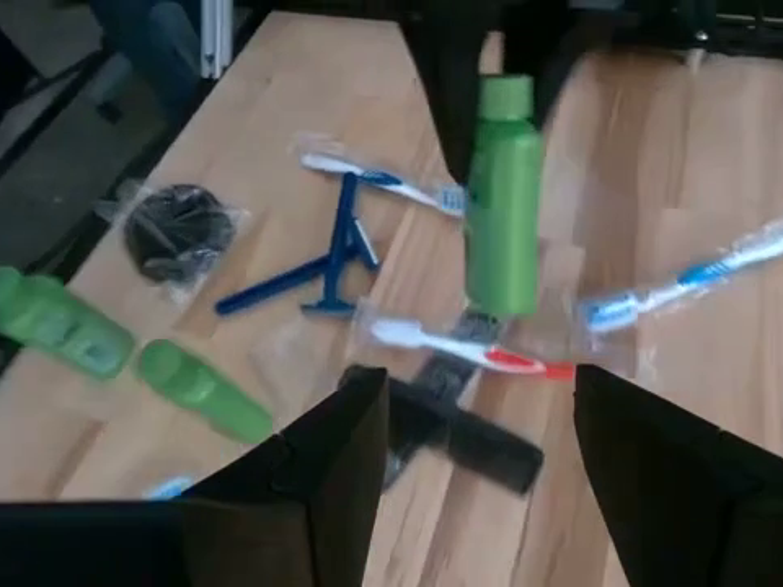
> Printed on a clear overhead transparency and flipped over, which side of the blue razor at [322, 268] would the green bottle at [503, 194] show up on, right or left?
left
> Would it be a mistake to say the blue razor at [322, 268] is farther from the camera than the green bottle at [503, 194]?
no
> In a horizontally flipped copy of this photo, which side of the blue razor at [322, 268] would the green bottle at [503, 194] be on: left or right?
left
